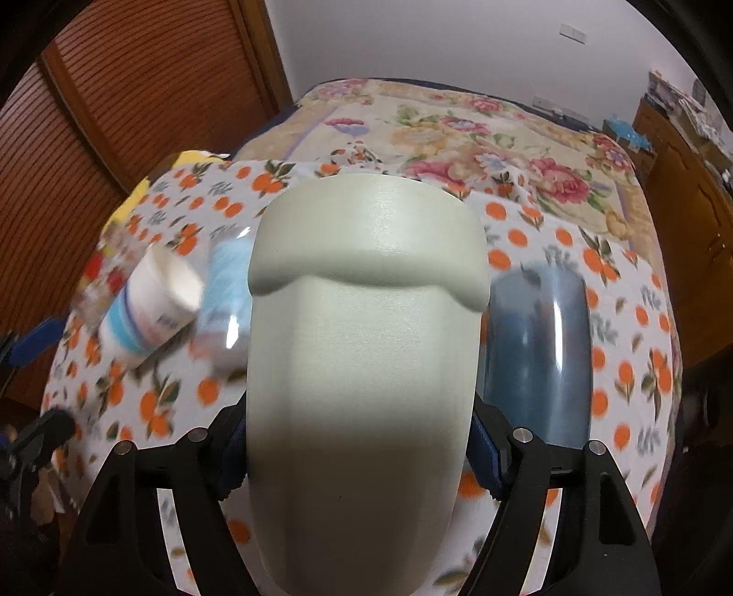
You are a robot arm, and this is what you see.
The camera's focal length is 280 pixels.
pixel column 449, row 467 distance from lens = 6.6cm.
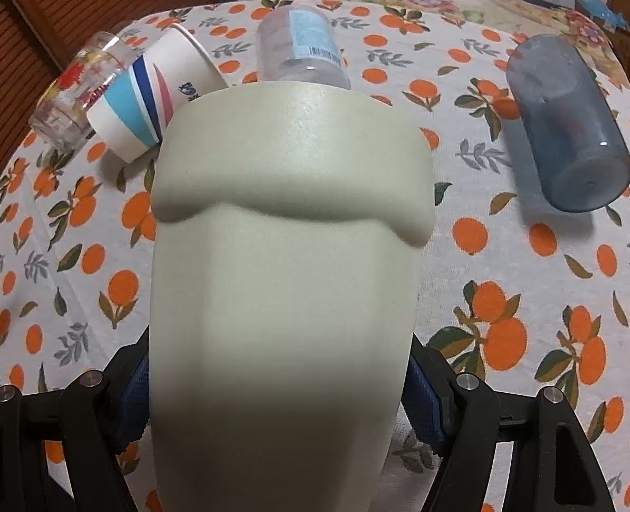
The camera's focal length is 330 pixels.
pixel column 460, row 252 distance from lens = 15.6cm.
